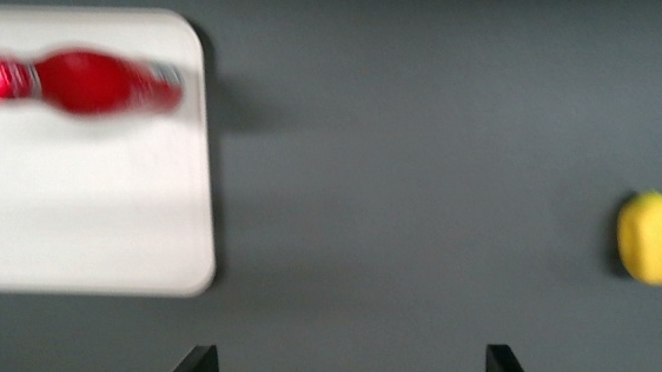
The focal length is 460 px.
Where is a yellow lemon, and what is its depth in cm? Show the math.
Pixel: (653, 238)
Edge pixels: (651, 191), (651, 286)
Apparent span = 286 - 191 = 95 px
Physical span ≈ 8.7 cm
Depth = focal length × physical span / apparent span = 460 × 8.7 / 95 = 42.1 cm
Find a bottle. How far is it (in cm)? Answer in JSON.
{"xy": [94, 82], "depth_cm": 28.5}
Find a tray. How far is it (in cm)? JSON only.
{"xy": [99, 210], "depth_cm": 43.9}
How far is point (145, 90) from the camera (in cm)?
33.9
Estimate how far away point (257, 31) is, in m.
0.41
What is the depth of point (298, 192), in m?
0.44
